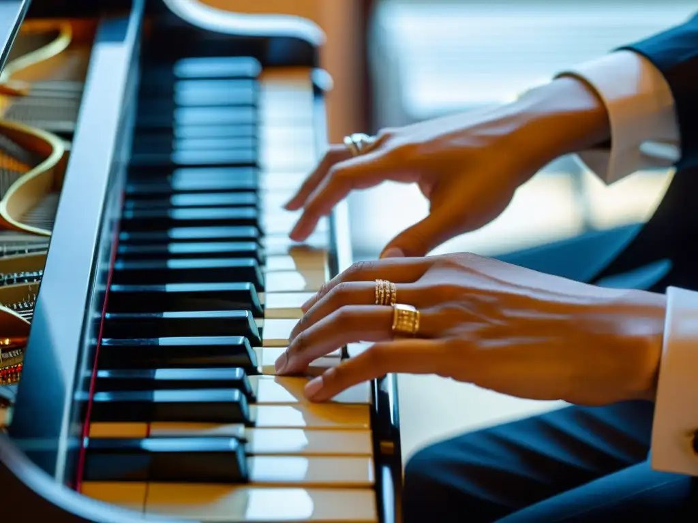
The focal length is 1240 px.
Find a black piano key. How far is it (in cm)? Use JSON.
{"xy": [166, 460], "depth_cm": 64.4}
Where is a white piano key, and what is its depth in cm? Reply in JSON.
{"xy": [251, 436], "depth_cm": 67.0}
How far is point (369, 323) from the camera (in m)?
0.68
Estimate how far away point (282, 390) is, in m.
0.70
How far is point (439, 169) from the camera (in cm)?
83.0
